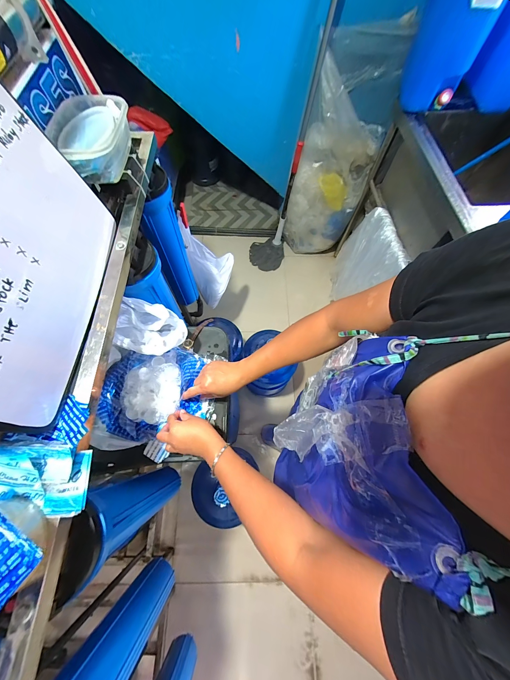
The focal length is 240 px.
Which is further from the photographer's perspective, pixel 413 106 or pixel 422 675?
pixel 413 106

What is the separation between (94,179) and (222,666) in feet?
5.549

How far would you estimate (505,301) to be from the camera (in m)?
0.190

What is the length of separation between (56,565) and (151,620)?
469mm

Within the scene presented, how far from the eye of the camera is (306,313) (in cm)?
159.9

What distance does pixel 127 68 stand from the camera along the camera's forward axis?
1236 mm

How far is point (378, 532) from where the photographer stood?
0.679 feet

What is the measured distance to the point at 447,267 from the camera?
233mm

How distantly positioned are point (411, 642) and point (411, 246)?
1.159 metres

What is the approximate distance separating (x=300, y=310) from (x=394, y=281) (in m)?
1.297

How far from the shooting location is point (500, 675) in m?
0.131

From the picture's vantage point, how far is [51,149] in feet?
1.167

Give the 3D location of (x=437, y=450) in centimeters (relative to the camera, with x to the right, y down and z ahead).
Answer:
(14.5, 8.7, 19.5)

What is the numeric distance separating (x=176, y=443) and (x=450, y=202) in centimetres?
102.7

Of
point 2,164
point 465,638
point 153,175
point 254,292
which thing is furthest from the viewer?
point 254,292

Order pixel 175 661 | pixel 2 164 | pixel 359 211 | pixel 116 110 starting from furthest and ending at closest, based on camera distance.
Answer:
1. pixel 359 211
2. pixel 175 661
3. pixel 116 110
4. pixel 2 164

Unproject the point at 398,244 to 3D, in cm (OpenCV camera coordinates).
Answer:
(62.6, -41.7, 106.4)

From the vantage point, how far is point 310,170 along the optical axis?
124.9cm

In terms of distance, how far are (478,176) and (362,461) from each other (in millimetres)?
1558

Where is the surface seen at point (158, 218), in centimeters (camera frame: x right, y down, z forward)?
(-26.4, -33.4, 66.0)

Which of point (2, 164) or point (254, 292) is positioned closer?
point (2, 164)

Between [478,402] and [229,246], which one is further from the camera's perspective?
[229,246]

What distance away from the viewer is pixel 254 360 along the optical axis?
507 millimetres
